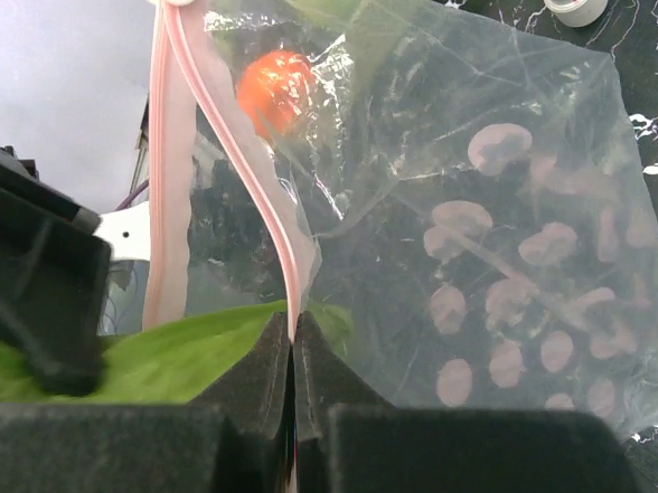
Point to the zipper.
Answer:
[232, 150]

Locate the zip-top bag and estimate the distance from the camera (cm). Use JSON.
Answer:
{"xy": [506, 205], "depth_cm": 37.4}

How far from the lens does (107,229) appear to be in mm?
490

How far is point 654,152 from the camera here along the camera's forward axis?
14.09 inches

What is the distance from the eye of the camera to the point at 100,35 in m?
0.660

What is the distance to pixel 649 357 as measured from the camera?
14.21 inches

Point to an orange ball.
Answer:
[274, 87]

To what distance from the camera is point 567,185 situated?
1.235ft

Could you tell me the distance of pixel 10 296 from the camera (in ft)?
0.436

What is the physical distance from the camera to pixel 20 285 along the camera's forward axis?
142 millimetres

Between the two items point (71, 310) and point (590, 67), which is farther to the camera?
point (590, 67)

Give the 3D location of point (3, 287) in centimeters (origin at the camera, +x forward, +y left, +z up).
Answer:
(13.4, 9.5, -1.2)

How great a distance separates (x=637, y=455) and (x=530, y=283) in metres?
0.152

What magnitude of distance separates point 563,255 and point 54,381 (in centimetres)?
35.8

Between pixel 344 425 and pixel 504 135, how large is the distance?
15.06 inches

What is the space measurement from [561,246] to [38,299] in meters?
0.353

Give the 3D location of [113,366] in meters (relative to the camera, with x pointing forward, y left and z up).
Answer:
(0.133, 0.061, -0.034)

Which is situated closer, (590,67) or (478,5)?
(590,67)

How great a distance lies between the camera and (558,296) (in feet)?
1.227

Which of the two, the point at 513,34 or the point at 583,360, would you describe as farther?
the point at 513,34
